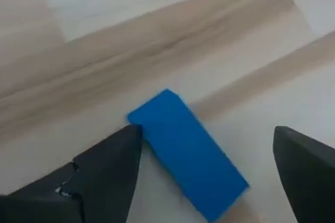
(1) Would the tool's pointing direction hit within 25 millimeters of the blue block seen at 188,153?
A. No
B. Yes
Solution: B
